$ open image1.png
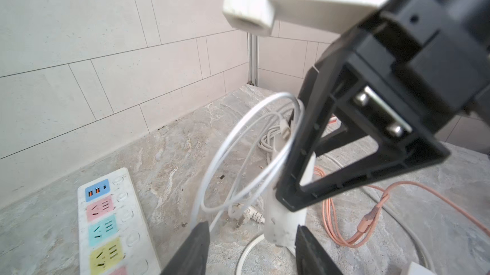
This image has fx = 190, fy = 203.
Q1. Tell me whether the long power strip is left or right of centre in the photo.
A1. left

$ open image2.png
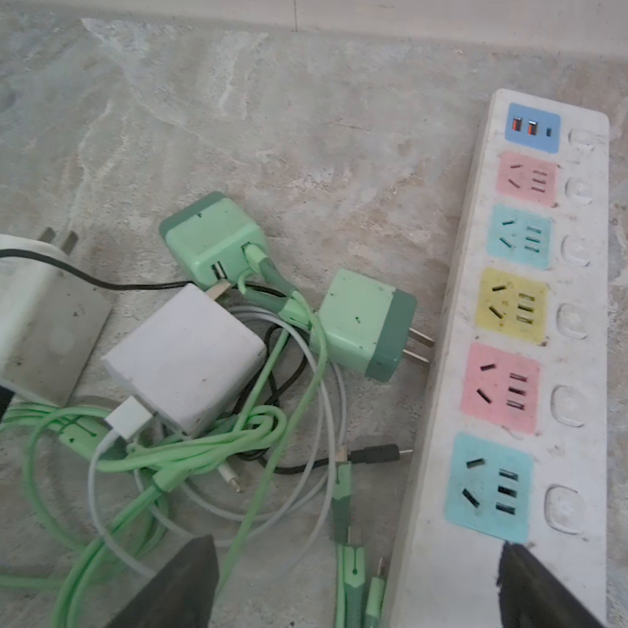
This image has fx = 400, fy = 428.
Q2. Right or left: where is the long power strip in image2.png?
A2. right

